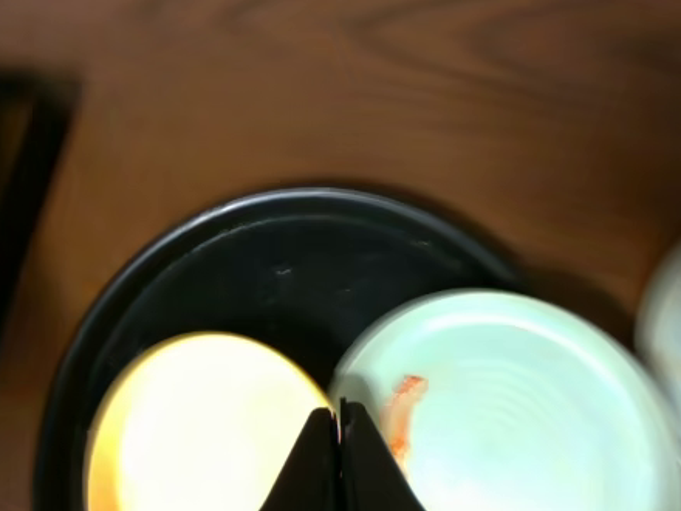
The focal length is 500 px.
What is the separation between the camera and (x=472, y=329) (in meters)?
0.300

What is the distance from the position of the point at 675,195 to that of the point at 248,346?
0.279 meters

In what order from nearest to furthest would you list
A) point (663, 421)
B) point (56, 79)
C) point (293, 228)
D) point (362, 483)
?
point (362, 483) → point (663, 421) → point (293, 228) → point (56, 79)

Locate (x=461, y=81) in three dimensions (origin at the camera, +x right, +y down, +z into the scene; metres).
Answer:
(0.084, -0.121, 0.351)

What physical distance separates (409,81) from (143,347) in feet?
0.887

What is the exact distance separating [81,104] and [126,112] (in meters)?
0.047

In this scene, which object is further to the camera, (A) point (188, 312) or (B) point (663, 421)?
(A) point (188, 312)

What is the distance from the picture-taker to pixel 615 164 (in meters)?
0.318

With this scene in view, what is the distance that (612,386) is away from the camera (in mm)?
279

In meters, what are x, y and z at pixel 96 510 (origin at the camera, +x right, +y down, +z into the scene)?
(-0.164, 0.172, 0.329)

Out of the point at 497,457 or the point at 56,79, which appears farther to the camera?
the point at 56,79

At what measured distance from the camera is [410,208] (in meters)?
0.324

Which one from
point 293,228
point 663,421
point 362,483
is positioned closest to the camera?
point 362,483

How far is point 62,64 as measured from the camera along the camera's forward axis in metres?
0.434

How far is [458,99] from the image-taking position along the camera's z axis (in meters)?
0.349

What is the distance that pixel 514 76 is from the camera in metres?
0.344

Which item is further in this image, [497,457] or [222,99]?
[222,99]

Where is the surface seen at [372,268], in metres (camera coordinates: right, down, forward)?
(0.021, 0.009, 0.332)

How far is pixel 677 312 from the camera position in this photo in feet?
0.953

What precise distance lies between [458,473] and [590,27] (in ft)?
0.987

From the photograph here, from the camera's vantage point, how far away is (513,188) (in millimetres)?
329

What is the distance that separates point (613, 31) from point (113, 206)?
380 millimetres

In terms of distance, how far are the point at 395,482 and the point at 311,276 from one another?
277 millimetres
